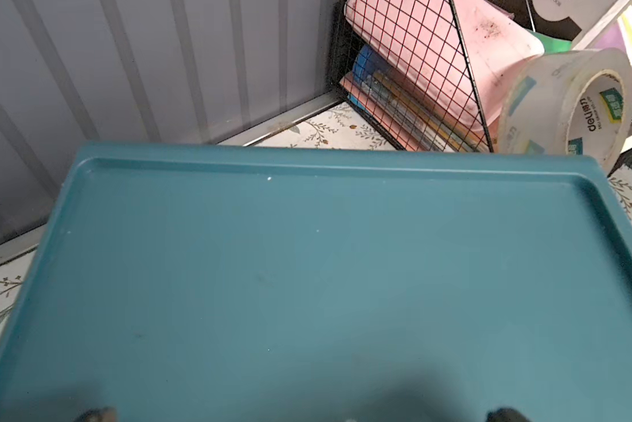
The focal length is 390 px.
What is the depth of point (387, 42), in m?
0.408
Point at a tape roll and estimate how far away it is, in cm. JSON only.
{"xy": [574, 104], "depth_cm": 29.1}
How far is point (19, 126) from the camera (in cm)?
34.2
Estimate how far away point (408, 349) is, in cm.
11.3
